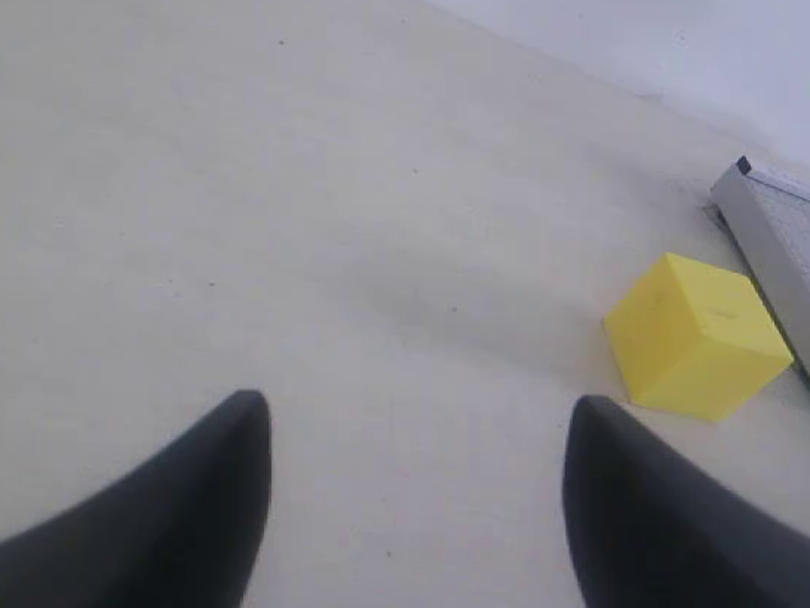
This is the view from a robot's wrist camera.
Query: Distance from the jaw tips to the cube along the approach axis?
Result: about 21.5 cm
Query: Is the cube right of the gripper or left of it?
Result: right
